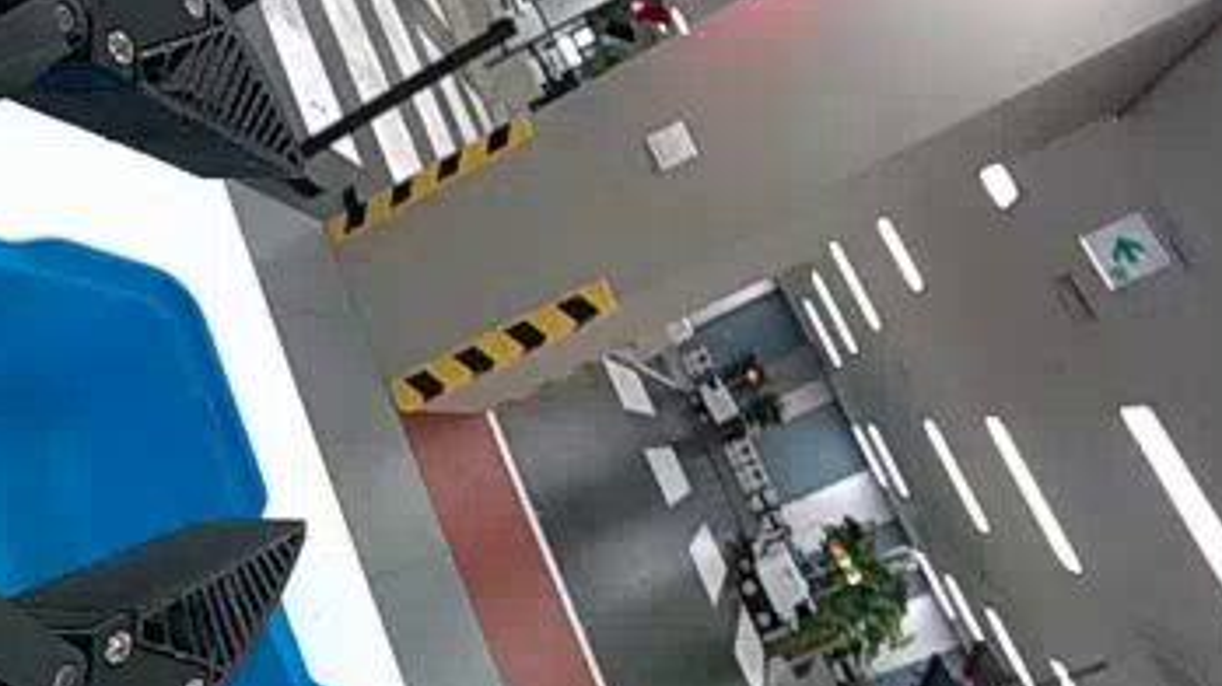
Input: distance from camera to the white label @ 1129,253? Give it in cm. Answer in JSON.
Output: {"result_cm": 281.4}
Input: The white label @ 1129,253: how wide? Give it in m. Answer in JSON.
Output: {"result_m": 0.221}
